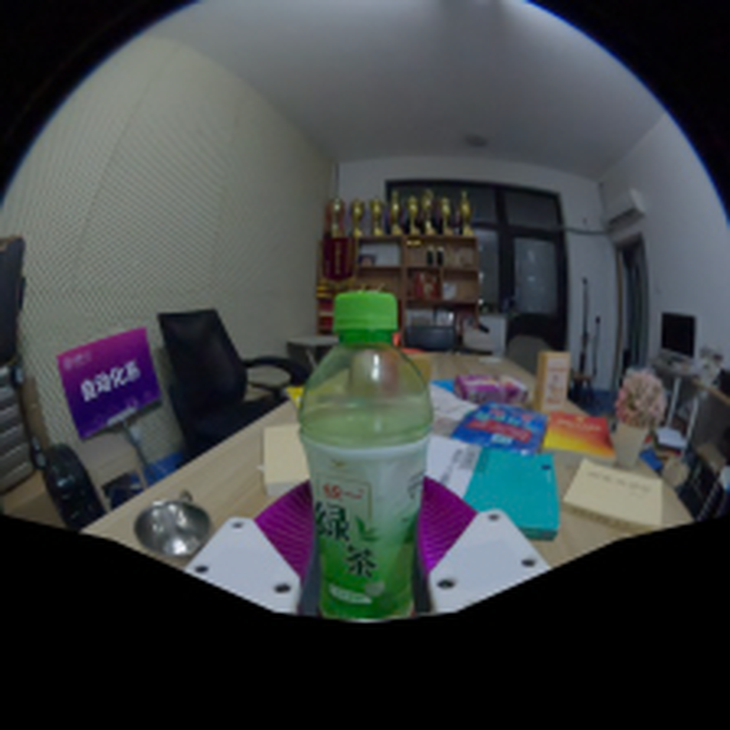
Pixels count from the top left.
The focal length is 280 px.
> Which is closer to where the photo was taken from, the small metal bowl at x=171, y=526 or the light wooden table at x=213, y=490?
small metal bowl
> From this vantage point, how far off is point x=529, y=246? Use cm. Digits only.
285.0
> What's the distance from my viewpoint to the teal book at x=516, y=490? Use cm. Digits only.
29.9
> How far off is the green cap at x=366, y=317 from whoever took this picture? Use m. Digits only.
0.101
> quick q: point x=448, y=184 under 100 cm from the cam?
no
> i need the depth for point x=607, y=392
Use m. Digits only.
2.842
